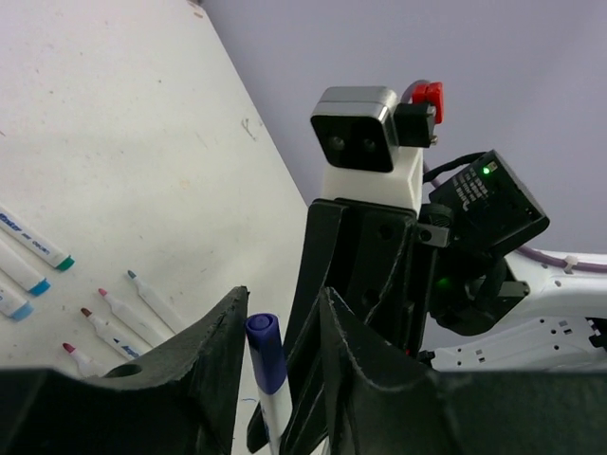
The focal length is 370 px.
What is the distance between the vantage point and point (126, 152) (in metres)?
0.374

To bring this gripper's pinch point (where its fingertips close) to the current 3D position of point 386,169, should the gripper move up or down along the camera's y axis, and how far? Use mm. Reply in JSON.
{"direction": "up", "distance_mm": 57}

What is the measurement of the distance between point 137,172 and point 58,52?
0.131m

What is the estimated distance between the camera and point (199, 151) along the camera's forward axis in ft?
1.626

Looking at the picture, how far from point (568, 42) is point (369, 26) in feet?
1.114

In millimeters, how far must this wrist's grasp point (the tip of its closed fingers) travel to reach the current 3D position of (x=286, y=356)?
44

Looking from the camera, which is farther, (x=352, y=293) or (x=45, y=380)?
(x=352, y=293)

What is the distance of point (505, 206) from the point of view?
0.237 metres

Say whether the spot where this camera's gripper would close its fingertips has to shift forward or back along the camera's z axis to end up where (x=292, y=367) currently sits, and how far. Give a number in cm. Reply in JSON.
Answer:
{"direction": "forward", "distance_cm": 2.3}

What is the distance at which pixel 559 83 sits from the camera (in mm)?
635

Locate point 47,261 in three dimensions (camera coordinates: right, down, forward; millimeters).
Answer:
(-185, 22, 259)

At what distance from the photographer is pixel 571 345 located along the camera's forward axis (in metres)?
0.422

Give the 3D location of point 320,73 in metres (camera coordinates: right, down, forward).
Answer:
(0.021, -0.317, 0.743)

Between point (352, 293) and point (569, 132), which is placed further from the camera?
point (569, 132)

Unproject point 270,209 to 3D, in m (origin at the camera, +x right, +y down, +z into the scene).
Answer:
(-0.064, -0.036, 0.616)

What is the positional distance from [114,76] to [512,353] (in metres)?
0.579

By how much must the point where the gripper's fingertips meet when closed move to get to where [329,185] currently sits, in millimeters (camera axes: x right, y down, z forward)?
(20, -50, 63)

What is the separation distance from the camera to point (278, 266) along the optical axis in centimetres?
55.8

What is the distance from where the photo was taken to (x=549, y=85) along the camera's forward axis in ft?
2.098

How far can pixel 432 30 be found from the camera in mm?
669

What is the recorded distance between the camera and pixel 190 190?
44.3 cm

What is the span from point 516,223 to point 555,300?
0.131 meters

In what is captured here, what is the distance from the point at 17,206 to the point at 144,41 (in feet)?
1.076

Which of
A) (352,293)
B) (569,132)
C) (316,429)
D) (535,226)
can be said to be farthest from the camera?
(569,132)

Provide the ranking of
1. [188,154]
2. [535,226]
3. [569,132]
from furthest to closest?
[569,132] → [188,154] → [535,226]

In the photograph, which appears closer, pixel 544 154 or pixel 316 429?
pixel 316 429

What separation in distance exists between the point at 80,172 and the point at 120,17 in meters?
0.266
